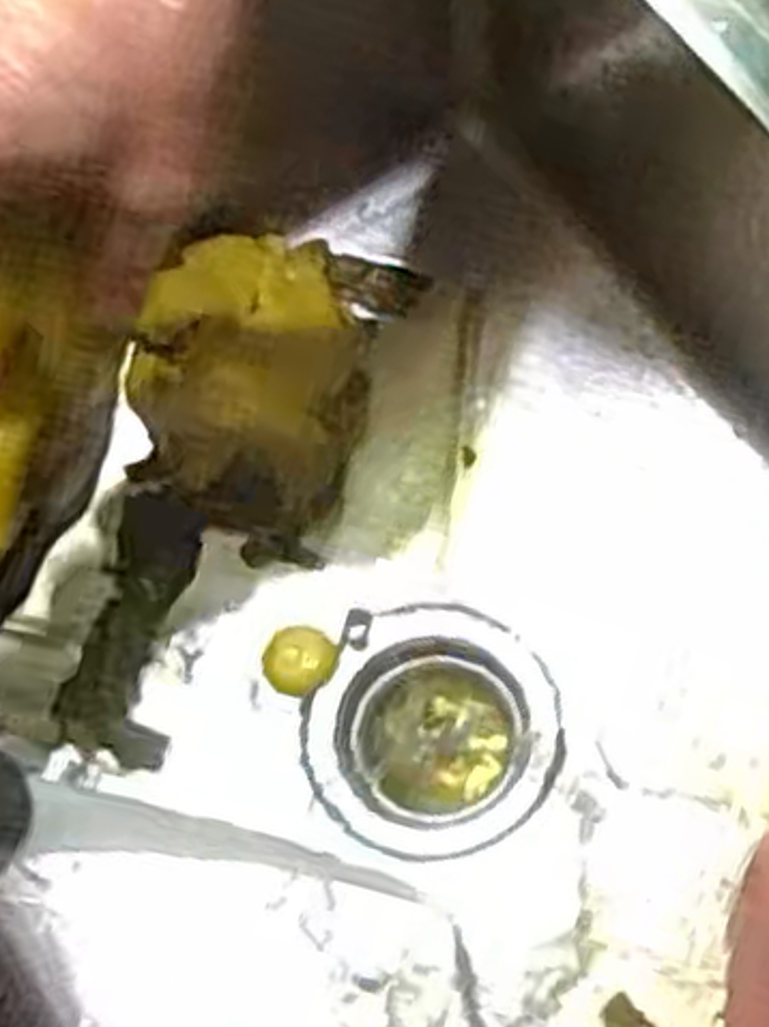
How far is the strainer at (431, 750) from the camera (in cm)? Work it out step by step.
Edge pixels: (298, 733), (567, 733)
Real span: about 12.2 cm
Apparent span = 567 - 298 = 269 px
Focal length: about 1460 px
Depth = focal length * real span / apparent span = 1460 * 12.2 / 269 = 66.2 cm
